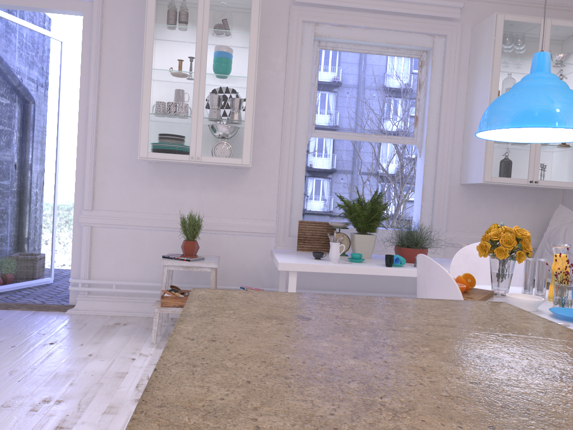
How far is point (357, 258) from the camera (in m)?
3.351
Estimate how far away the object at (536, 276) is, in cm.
233.5
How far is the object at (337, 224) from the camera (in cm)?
375.8
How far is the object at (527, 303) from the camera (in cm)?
207.6
